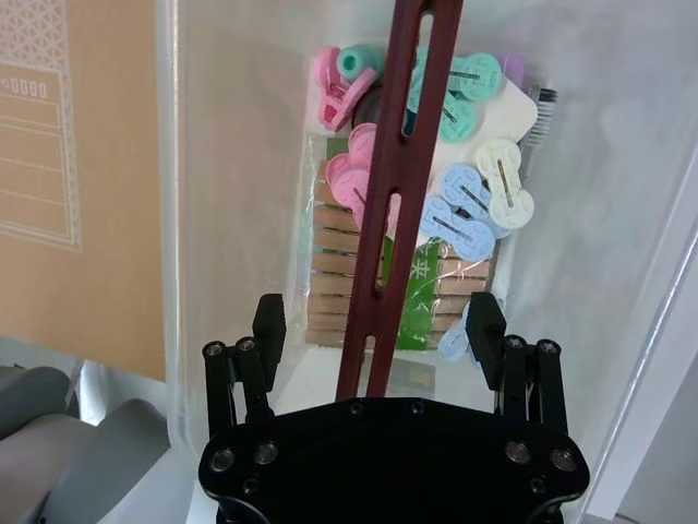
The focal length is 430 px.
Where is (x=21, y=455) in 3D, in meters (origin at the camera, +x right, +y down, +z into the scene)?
(-0.362, 0.214, 0.472)

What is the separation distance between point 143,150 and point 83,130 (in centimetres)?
6.3

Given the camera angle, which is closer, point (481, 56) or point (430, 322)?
point (481, 56)

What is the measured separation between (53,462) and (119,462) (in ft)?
0.281

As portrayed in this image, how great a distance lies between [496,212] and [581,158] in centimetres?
7.3

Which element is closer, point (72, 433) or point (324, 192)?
point (324, 192)

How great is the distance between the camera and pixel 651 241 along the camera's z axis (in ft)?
0.899

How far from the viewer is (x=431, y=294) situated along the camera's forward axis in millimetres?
286

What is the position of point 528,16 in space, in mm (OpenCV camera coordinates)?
(105, -142, 245)

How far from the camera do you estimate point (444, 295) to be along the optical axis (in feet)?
0.935

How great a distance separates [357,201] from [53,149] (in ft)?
1.073

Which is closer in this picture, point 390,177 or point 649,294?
point 390,177

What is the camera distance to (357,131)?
0.259 meters

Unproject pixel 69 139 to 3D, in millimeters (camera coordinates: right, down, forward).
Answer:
(-258, -115, 393)

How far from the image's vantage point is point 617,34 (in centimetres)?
24.1

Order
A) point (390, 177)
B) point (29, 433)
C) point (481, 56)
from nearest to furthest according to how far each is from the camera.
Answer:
point (390, 177), point (481, 56), point (29, 433)

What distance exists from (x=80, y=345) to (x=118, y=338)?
53 millimetres

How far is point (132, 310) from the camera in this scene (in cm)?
44.1

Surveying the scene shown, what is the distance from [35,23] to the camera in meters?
0.365

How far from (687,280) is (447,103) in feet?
0.635

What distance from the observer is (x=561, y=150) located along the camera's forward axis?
0.268m

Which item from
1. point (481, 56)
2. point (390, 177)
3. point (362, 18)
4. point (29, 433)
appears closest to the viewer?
point (390, 177)

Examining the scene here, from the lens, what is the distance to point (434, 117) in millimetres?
126
